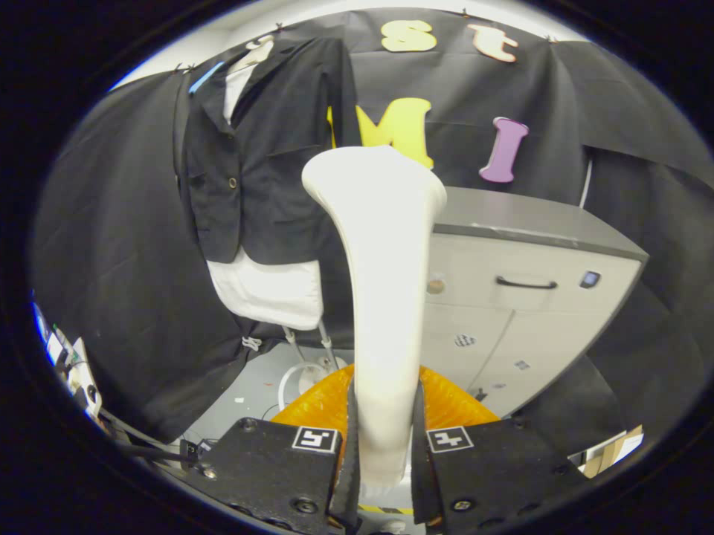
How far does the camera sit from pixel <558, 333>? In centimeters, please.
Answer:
Maybe 32.7cm.
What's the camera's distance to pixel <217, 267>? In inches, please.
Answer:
The depth is 18.6in.
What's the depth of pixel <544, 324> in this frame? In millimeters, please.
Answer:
Somewhere near 330mm.
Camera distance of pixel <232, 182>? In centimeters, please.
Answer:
Maybe 37.3cm.
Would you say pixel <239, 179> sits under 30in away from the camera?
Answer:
Yes
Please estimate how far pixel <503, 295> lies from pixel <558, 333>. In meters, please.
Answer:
Straight line: 0.191m.
